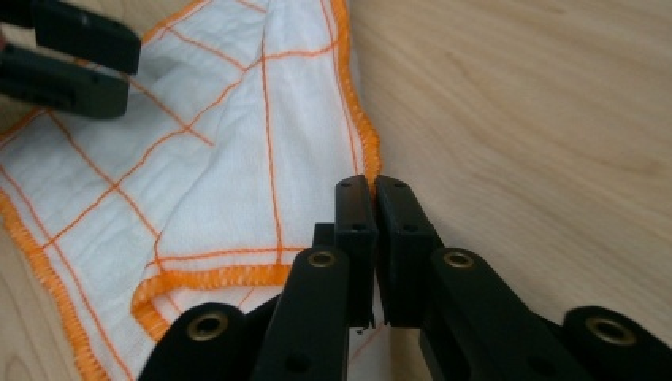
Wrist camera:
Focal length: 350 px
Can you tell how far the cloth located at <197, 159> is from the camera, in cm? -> The range from the camera to the cloth located at <197, 159> is 16.2 centimetres.
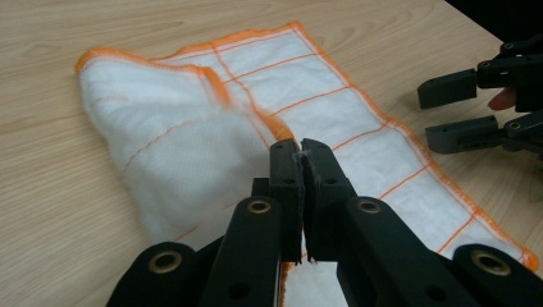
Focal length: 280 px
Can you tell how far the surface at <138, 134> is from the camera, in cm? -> The range from the camera to the surface at <138, 134> is 15.4 centimetres.
